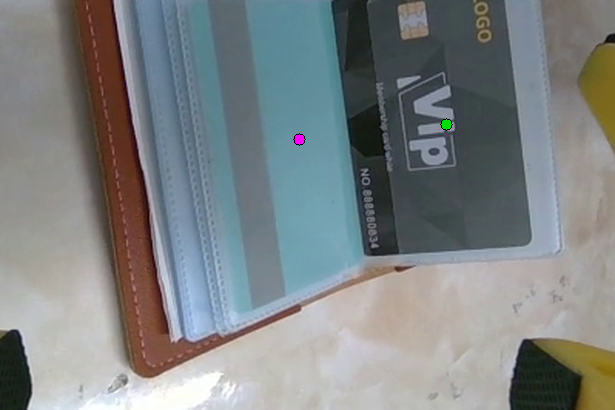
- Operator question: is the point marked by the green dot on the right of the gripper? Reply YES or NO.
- YES.
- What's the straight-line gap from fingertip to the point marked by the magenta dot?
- 9.6 centimeters.
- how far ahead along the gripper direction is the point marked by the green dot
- 10.5 centimeters.
